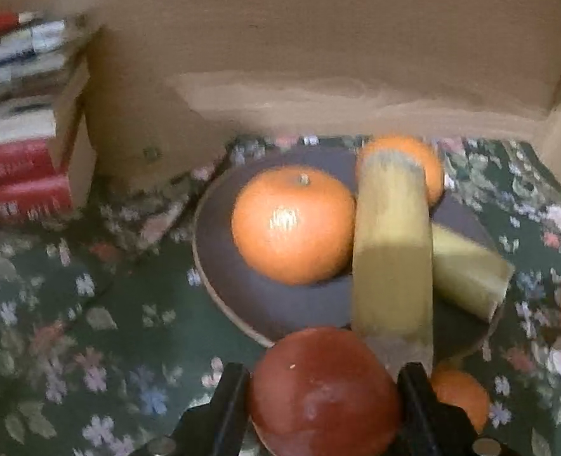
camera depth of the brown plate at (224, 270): 20.4 cm
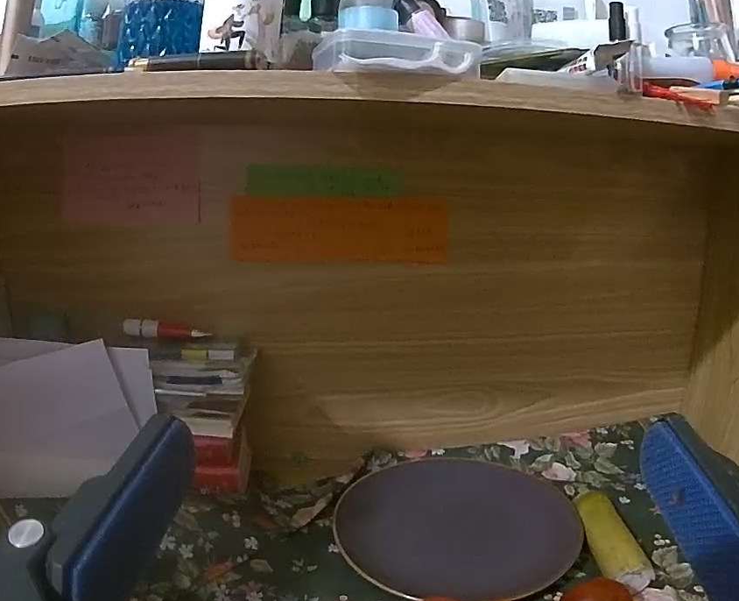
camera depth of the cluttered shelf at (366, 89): 26.4 cm
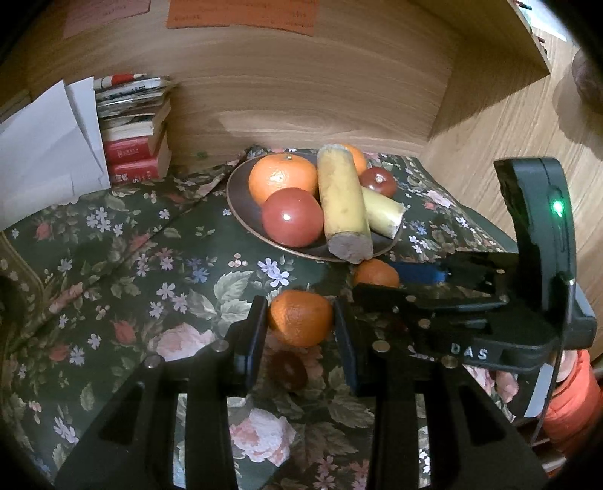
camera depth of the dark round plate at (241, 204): 21.3 cm
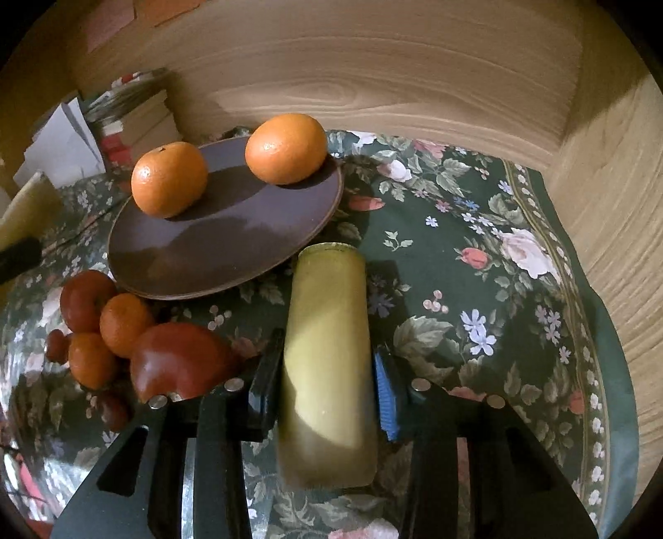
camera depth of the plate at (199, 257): 15.3 cm
